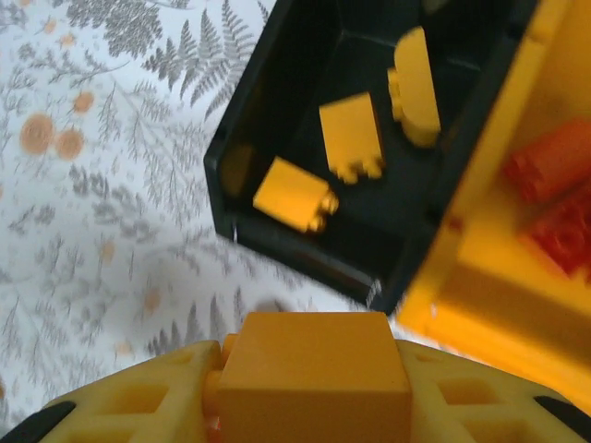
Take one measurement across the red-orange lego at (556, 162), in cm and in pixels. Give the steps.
Real size ≈ 3.1 cm
Edge pixels: (541, 136), (570, 187)
Size in pixels = √((570 - 541)² + (187 - 136)²) = 59 px
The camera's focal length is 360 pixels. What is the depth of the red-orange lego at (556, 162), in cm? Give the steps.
Depth = focal length × real size / size in pixels = 360 × 3.1 / 59 = 18.9 cm
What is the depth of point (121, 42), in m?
0.313
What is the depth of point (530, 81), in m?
0.151
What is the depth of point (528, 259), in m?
0.209
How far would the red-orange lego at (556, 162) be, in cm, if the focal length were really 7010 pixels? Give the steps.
Depth = focal length × real size / size in pixels = 7010 × 3.1 / 59 = 368.3 cm
